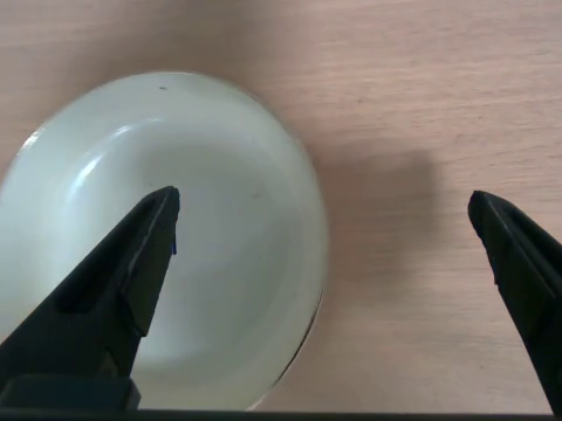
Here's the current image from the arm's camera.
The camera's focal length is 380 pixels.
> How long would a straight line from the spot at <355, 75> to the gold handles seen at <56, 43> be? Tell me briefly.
This photo doesn't show any gold handles.
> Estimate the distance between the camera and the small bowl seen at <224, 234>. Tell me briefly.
Estimated at 15.4 cm.
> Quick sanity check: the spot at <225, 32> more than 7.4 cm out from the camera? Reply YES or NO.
YES
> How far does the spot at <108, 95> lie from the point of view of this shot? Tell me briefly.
It's about 16.6 cm away.
